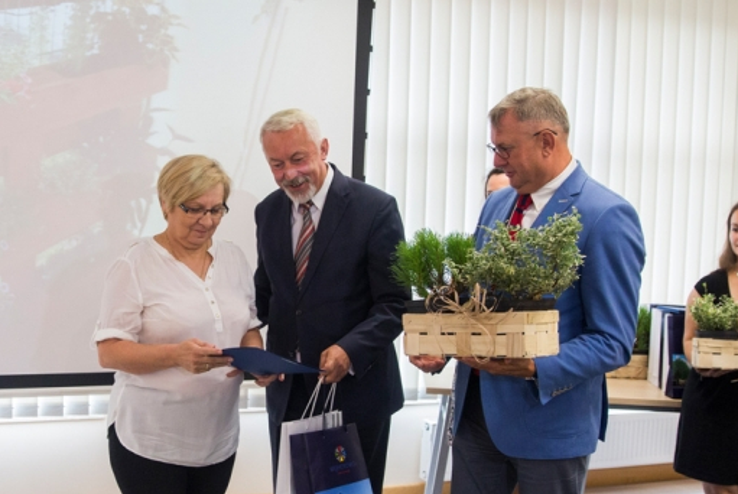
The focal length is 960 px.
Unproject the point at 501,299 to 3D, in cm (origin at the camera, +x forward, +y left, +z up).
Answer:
(241, -32, -13)

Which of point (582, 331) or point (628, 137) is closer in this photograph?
point (582, 331)

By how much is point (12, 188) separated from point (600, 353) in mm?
2496

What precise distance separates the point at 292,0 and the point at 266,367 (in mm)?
2360

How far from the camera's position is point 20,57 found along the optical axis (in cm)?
383

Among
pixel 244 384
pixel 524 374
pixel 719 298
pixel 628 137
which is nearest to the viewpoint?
pixel 524 374

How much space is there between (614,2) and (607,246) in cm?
338

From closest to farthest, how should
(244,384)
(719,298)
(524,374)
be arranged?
(524,374), (719,298), (244,384)

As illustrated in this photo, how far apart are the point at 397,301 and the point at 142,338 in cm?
76

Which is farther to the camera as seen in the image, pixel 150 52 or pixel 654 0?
pixel 654 0

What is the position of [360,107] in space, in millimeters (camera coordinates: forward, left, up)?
(4492, 48, 638)

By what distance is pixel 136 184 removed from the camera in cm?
407

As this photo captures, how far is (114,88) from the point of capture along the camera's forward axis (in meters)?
4.01

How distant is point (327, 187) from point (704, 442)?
194 centimetres

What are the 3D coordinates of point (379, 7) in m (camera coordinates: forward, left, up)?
(4.81, -0.04, 1.17)

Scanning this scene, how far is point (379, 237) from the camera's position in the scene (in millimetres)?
2826

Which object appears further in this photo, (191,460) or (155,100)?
(155,100)

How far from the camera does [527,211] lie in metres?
2.63

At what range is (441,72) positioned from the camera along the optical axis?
502 cm

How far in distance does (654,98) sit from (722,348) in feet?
7.79

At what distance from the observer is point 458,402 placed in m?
2.73

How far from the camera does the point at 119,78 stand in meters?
4.01

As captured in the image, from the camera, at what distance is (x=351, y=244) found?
9.24ft
